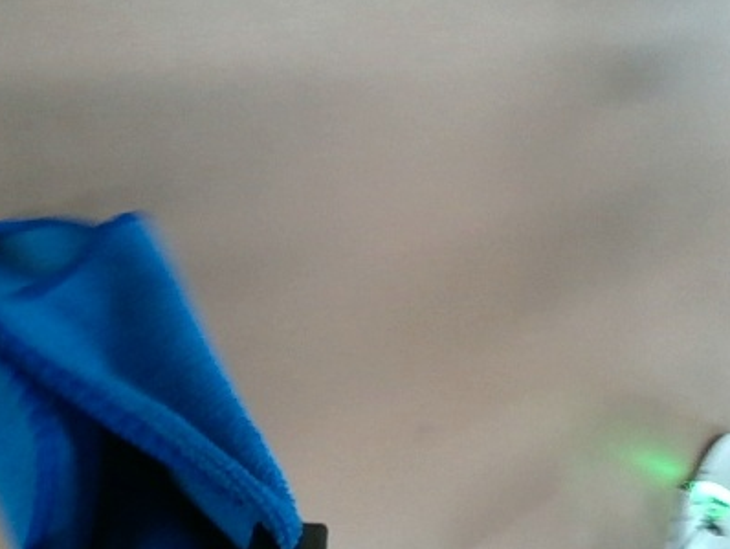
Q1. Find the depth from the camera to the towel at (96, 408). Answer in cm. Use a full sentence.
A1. Along the camera's viewing axis, the towel at (96, 408) is 15.8 cm out.

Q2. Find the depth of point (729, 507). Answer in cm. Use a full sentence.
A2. Along the camera's viewing axis, point (729, 507) is 112.9 cm out.

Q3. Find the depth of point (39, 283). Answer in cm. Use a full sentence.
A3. Along the camera's viewing axis, point (39, 283) is 19.1 cm out.

